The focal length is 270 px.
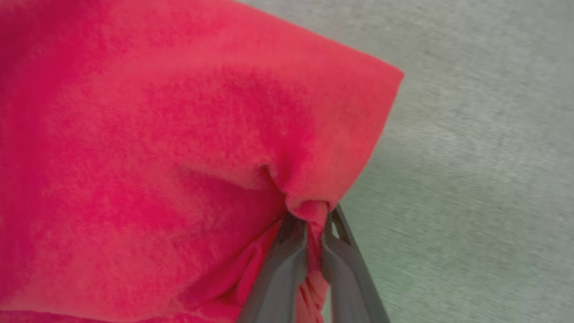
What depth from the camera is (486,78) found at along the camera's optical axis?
12.2cm

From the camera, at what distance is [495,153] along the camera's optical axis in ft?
0.396

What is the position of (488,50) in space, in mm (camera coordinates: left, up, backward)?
(-100, 55, -123)

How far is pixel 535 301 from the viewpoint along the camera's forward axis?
118 mm

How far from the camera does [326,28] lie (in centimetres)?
12.9

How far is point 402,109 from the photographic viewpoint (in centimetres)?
12.4

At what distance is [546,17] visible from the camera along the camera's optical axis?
12.3cm

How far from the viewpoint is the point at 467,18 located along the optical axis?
125 mm

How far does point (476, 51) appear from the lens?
124mm

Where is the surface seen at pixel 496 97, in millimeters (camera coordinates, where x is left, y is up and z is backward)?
(-102, 31, -122)

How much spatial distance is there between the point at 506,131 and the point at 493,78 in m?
0.027

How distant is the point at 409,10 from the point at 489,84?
5.4 centimetres

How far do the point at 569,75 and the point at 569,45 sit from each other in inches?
0.65

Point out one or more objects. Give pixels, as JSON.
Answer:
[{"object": "garment", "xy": [180, 151]}]

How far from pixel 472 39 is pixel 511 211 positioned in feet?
0.283
